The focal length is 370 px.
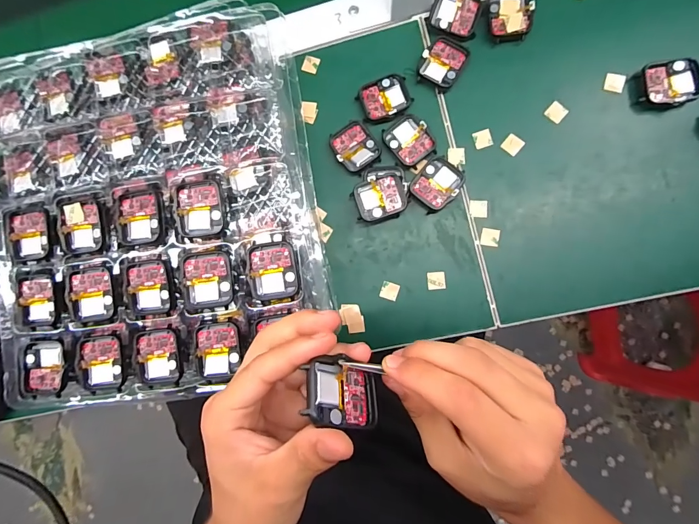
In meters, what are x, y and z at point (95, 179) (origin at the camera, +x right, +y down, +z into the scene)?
(-0.212, -0.069, 0.291)

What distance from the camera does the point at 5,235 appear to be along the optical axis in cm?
28.6

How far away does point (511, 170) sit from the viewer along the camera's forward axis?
0.342m

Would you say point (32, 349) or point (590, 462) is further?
point (590, 462)

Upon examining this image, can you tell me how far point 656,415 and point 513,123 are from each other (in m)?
1.094

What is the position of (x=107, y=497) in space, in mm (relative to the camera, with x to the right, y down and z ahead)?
(-748, 725, 1100)

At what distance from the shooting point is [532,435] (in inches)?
7.42

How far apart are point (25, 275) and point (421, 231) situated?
34.3 cm

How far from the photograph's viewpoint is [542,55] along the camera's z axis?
340mm

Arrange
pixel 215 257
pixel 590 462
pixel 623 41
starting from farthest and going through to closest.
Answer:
pixel 590 462, pixel 623 41, pixel 215 257

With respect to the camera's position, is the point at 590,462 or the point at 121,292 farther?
the point at 590,462

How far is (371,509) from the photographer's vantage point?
34.5cm

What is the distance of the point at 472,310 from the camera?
338 millimetres

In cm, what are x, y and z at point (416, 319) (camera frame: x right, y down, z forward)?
(6.0, 5.2, 34.1)

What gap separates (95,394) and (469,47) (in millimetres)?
443

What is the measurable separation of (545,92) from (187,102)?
12.35 inches

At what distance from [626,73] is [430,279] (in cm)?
24.8

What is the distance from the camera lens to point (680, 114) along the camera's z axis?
0.332 metres

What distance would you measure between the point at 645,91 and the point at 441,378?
32.0cm

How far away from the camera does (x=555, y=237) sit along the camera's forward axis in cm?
33.2

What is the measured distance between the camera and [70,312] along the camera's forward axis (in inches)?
11.18

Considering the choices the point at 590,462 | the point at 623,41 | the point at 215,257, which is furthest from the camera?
the point at 590,462
